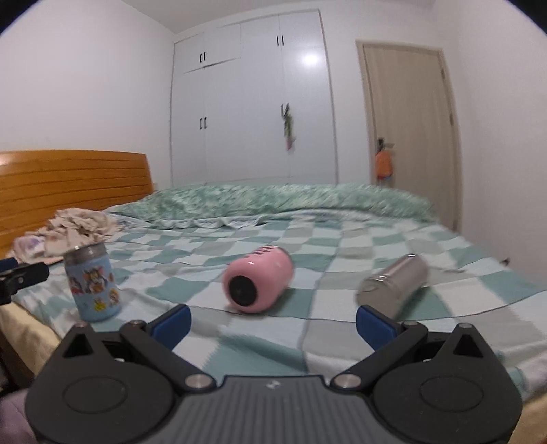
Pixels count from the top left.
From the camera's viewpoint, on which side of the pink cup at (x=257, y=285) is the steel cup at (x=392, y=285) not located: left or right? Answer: Left
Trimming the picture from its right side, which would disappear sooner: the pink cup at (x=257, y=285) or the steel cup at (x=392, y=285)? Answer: The steel cup
